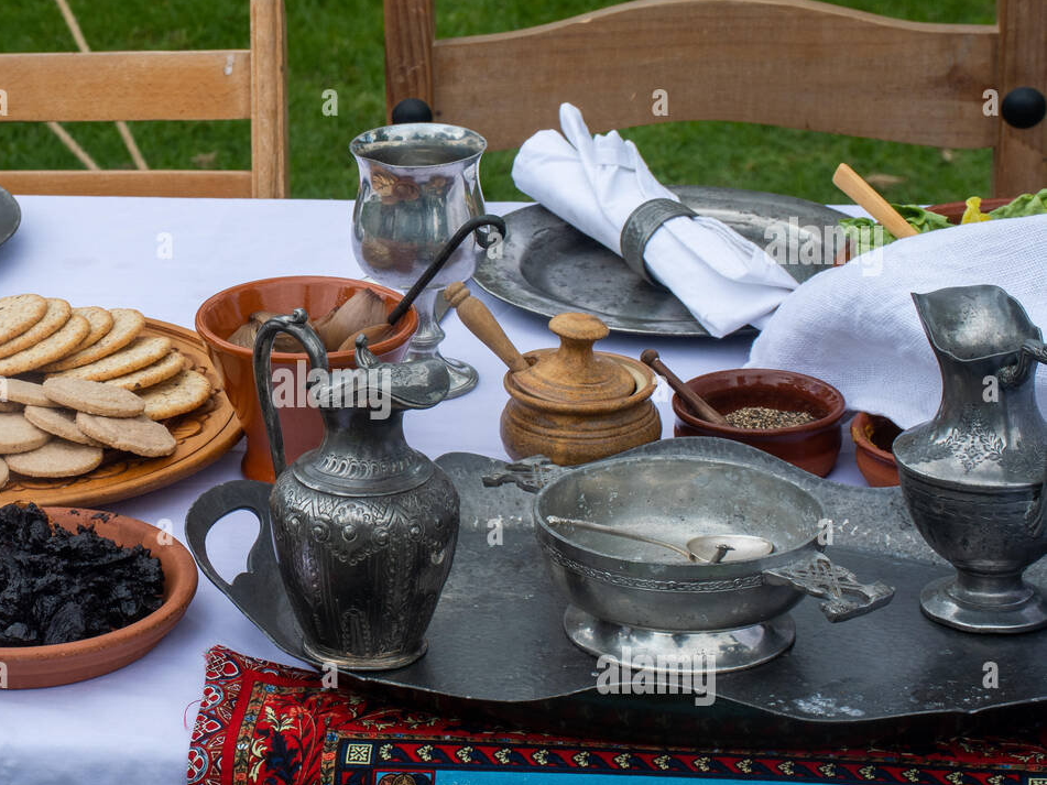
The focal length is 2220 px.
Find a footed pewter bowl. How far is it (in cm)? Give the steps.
Pixel: (678, 589)
Opposite edges: (537, 537), (890, 595)
Span in pixels = √((890 - 537)² + (595 - 537)²) = 358 px
Physical span ≈ 17.8 cm
Depth = focal length · physical span / span in pixels = 2220 · 17.8 / 358 = 110.4 cm
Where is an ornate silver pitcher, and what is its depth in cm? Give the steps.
Pixel: (359, 507)
Opposite edges: (304, 312), (379, 666)
Span in pixels = √((379 - 304)² + (666 - 312)²) = 362 px
Physical span ≈ 17.8 cm
Depth = focal length · physical span / span in pixels = 2220 · 17.8 / 362 = 109.2 cm
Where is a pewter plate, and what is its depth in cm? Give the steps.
Pixel: (617, 289)
Opposite edges: (482, 285), (837, 226)
Span in pixels = √((837 - 482)² + (285 - 226)²) = 360 px
Physical span ≈ 26.5 cm
Depth = focal length · physical span / span in pixels = 2220 · 26.5 / 360 = 163.4 cm
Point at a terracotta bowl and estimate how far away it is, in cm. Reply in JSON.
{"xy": [29, 661], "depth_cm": 112.5}
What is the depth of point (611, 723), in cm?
108.6
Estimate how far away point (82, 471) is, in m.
1.30
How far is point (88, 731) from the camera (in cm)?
111.6
